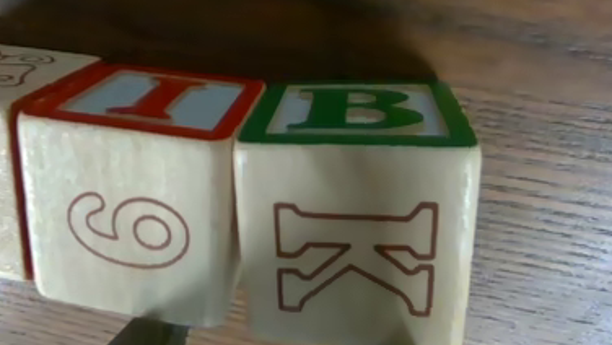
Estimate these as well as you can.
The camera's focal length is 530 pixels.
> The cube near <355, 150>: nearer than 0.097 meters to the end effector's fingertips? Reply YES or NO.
YES
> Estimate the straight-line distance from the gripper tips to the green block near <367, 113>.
I'd put it at 45 millimeters.
